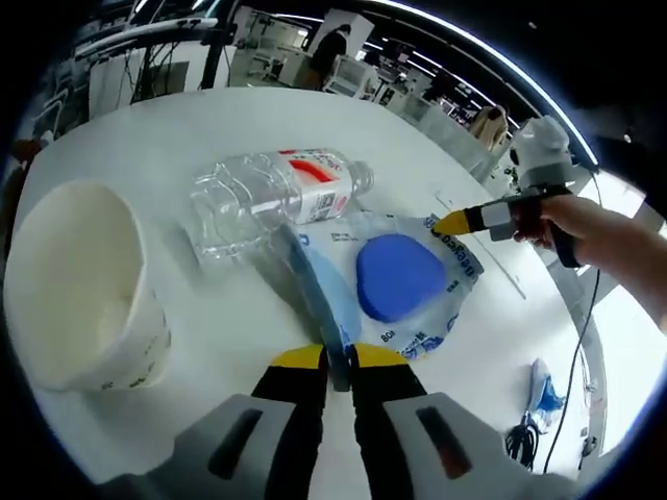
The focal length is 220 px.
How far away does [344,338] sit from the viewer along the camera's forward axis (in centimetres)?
11.5

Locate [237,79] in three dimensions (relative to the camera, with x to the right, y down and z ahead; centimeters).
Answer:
(-175.0, -287.5, 261.2)

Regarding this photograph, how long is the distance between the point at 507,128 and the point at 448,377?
2804 mm

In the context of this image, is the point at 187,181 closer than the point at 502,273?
Yes

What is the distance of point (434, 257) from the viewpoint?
0.689 feet

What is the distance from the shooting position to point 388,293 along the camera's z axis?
6.32 inches

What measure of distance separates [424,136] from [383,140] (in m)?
0.481

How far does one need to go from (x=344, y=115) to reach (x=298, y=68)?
12.845 ft

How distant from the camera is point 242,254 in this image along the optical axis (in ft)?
0.448

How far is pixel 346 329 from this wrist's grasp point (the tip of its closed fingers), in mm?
8

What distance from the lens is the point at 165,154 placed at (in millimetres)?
153

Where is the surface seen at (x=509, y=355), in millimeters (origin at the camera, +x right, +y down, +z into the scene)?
(224, 142, 197)

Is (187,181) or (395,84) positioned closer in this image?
(187,181)

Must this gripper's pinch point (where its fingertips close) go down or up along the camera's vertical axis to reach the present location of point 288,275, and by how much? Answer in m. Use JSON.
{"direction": "up", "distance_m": 0.032}

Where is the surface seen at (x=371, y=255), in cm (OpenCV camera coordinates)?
(2.6, 0.6, 17.5)

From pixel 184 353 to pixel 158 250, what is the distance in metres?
0.070

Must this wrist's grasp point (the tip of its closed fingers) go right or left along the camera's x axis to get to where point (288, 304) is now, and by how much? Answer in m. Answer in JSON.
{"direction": "left", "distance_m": 0.030}

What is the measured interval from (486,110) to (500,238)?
262.4 centimetres

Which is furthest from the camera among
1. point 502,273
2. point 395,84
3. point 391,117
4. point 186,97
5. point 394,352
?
point 395,84

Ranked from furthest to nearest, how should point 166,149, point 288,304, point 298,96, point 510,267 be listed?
1. point 298,96
2. point 510,267
3. point 166,149
4. point 288,304

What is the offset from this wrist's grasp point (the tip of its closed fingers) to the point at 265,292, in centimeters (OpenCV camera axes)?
(-4.4, -2.3, 0.5)

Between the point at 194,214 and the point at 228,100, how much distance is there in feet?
0.929

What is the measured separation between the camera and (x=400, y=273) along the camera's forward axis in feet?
0.582

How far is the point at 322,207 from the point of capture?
0.486ft

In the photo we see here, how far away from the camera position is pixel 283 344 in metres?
0.115

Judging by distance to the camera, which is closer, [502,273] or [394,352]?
[394,352]

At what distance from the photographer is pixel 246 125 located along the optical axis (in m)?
0.244
